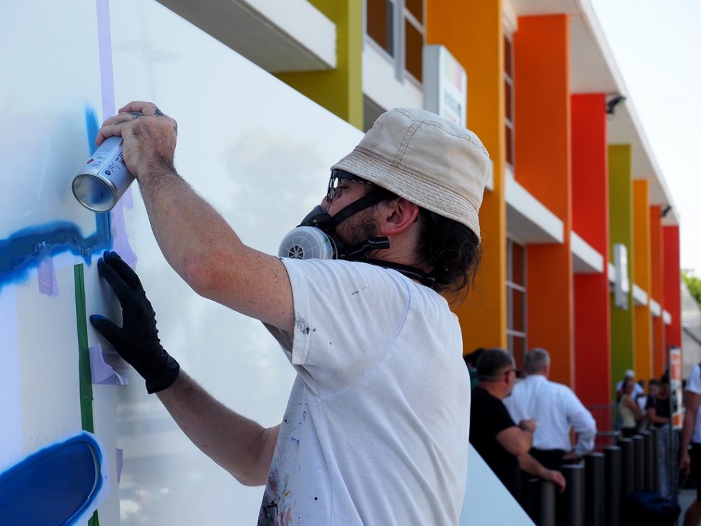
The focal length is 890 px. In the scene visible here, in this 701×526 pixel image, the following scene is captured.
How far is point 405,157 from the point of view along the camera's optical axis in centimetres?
205

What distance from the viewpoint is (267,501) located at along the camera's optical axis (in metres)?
1.98

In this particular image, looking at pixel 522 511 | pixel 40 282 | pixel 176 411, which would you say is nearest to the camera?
pixel 40 282

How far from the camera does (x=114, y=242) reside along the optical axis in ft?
6.81

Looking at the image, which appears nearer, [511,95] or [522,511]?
[522,511]

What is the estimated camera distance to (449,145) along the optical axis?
82.4 inches

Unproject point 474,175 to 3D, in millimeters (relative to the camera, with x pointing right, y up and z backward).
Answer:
(302, 212, -2170)

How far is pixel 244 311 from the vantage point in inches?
67.4

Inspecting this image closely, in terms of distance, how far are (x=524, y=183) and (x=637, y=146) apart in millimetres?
9460

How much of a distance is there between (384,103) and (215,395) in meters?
6.12

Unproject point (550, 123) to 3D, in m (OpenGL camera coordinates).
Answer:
(3.23, 2.25, -14.44)

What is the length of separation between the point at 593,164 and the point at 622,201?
16.6ft

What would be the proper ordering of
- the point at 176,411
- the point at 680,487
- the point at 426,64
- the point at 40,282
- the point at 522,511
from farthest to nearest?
the point at 680,487
the point at 426,64
the point at 522,511
the point at 176,411
the point at 40,282

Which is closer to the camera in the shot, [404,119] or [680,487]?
[404,119]

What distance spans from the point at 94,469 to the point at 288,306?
0.62m

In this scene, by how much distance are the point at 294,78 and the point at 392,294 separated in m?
5.27

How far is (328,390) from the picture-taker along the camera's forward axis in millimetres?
1845

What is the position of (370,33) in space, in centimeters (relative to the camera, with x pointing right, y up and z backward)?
(20, 238, -925)

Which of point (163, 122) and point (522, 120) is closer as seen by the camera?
point (163, 122)

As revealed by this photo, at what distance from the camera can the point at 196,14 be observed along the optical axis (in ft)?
20.1

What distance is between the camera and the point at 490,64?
10492mm

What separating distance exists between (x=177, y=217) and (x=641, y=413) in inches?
628

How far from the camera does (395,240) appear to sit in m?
2.10
